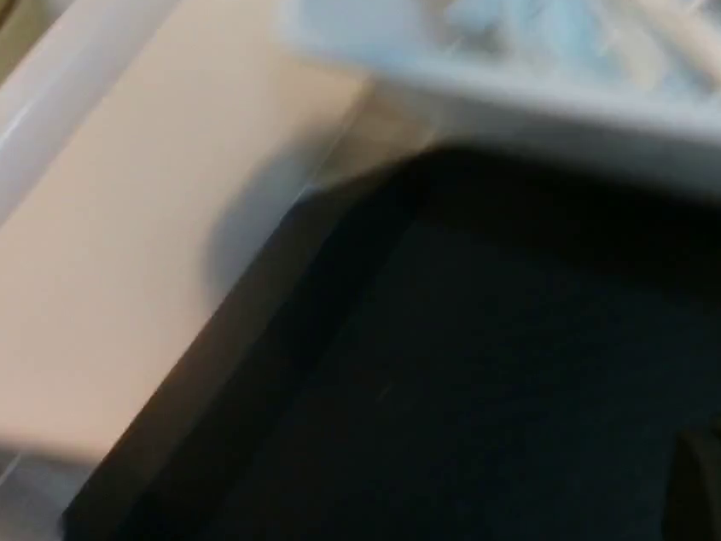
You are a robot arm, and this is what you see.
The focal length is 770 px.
Can you see whether pixel <213, 317> or pixel <614, 336> is farther from the camera? pixel <213, 317>
Is pixel <218, 56> or is pixel <678, 44> the farther one from the camera? pixel <218, 56>
Depth of pixel <438, 306> from the viewer? I need it in centimetres. 31.4
